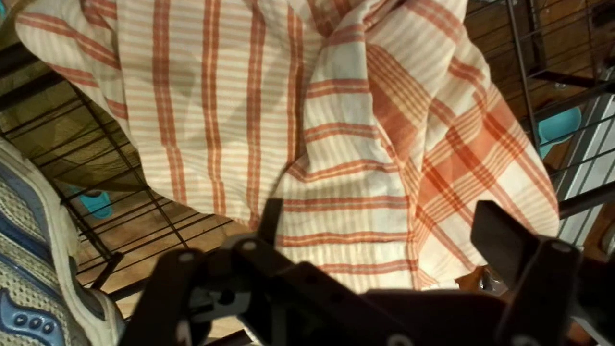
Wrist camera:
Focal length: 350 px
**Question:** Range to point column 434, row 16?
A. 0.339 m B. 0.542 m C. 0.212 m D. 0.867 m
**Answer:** C

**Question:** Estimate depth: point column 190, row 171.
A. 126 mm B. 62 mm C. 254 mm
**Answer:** C

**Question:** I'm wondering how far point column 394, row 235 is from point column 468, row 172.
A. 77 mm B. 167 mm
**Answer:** A

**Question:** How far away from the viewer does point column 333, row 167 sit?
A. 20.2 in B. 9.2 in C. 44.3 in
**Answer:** B

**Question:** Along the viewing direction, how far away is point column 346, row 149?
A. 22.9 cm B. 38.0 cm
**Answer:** A

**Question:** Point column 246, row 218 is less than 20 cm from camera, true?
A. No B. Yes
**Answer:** A

